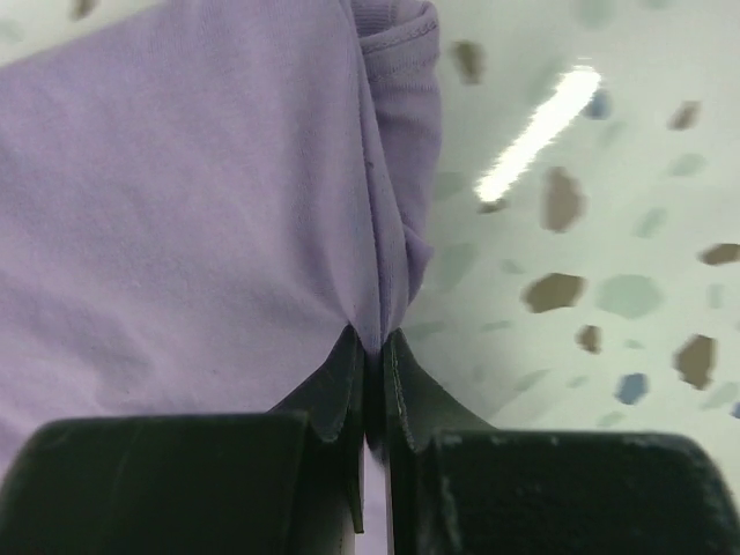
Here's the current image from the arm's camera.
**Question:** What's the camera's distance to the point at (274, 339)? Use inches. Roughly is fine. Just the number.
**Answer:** 7

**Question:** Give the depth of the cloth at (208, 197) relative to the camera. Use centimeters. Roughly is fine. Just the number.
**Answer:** 15

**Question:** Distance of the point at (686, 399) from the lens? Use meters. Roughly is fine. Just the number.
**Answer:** 0.18

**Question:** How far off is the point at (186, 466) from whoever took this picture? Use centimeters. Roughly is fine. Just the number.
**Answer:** 3

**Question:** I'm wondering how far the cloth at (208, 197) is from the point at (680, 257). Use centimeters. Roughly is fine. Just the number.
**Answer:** 16

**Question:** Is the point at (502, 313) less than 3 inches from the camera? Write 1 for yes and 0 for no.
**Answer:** 0

